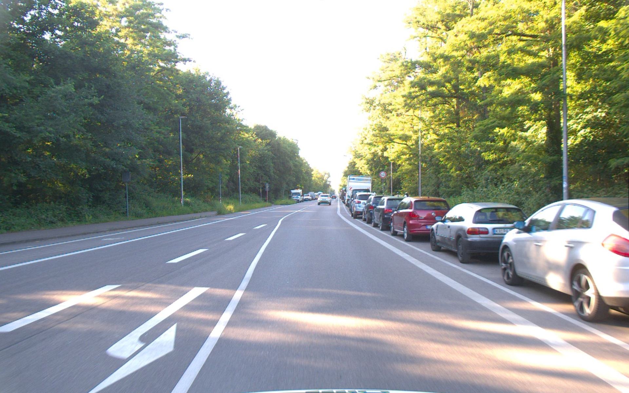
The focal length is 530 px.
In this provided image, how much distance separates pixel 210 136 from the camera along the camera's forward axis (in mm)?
57731

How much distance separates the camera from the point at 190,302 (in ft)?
24.8

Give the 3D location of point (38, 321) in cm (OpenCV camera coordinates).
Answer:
(-339, 147, 638)

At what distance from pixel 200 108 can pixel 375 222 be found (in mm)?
38667

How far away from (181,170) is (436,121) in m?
29.8

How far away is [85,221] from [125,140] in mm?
5501

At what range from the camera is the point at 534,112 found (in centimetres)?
1896

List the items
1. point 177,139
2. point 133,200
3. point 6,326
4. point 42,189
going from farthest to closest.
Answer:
point 177,139 > point 133,200 > point 42,189 > point 6,326

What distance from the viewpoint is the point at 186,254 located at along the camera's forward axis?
13565 millimetres

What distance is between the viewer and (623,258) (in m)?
6.17

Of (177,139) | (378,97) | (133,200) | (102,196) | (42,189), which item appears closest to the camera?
(42,189)

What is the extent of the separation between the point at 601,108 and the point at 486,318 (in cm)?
1725

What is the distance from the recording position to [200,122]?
56.2 m

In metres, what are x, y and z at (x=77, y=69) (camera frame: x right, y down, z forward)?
(-13.53, -6.60, 29.53)

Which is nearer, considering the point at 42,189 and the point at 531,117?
the point at 531,117

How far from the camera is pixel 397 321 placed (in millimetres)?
6522

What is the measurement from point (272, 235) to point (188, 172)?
43.9 metres

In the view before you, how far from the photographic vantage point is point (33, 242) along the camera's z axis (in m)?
20.6

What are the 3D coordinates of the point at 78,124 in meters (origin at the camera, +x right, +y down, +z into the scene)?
(-11.98, -3.27, 26.32)

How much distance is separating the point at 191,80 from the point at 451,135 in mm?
31461

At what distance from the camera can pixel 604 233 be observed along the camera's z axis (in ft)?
21.3

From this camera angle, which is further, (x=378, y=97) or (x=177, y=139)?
(x=378, y=97)

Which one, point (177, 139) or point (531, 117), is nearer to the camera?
point (531, 117)
